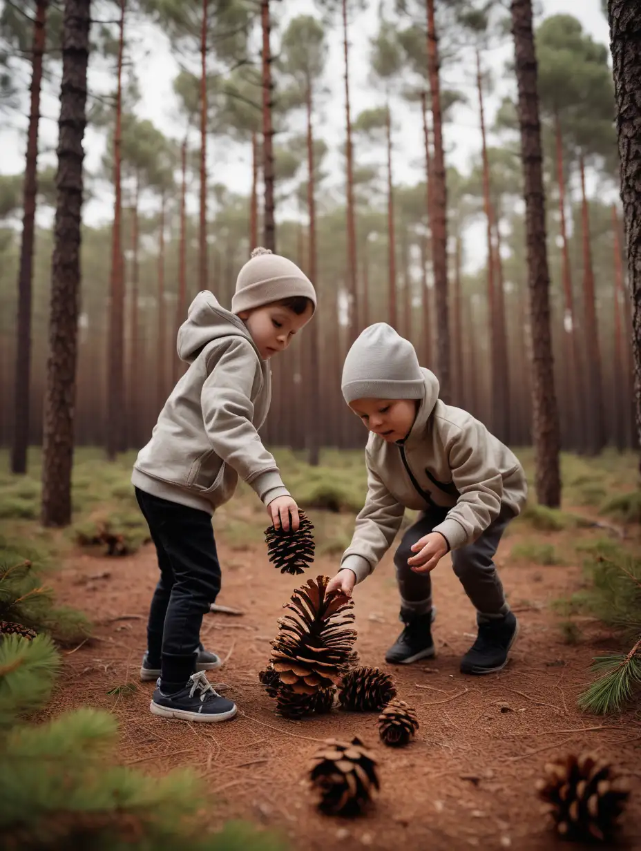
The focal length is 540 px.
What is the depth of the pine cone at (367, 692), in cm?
217.4
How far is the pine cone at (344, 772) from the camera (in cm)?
140.7
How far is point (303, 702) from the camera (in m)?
2.111
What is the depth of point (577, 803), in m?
1.291
